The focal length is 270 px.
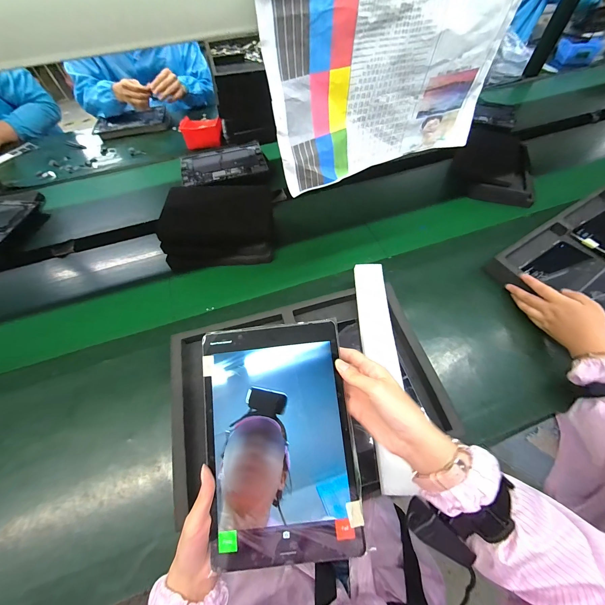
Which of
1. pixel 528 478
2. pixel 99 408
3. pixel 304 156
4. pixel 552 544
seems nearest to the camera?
pixel 552 544

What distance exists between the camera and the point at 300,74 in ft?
0.916

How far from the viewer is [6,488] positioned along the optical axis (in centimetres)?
39.6

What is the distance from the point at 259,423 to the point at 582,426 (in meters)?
0.490

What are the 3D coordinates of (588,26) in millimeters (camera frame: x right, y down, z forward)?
(1639, -1583, 1524)

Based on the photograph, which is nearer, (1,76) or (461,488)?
(461,488)

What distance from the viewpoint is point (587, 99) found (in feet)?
3.822

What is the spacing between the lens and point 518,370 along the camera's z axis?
0.498 m

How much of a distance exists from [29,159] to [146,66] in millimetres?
548

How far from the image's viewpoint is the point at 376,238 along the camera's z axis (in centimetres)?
67.7

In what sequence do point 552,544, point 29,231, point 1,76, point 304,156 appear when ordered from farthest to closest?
point 1,76 → point 29,231 → point 304,156 → point 552,544

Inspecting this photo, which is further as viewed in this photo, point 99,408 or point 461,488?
point 99,408

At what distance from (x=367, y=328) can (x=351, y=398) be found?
19.0 cm

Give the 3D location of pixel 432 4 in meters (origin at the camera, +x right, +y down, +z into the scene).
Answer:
(0.129, -0.294, 0.262)

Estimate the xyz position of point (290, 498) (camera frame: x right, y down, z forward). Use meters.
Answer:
(-0.013, 0.213, 0.289)

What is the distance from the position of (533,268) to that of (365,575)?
2.151ft

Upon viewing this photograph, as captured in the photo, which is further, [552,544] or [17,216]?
[17,216]

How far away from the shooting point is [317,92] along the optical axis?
11.73 inches

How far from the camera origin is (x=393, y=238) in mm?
680

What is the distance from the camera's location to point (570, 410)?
0.432 meters

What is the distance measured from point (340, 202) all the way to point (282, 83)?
0.606 m

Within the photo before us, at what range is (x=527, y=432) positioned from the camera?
0.544 meters

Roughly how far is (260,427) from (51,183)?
102.5 centimetres
